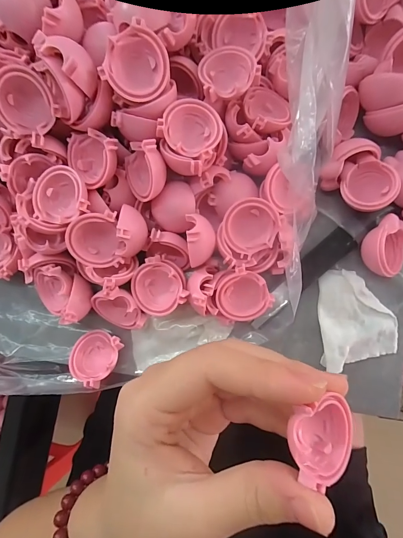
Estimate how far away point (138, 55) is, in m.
0.14
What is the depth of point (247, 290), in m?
0.17
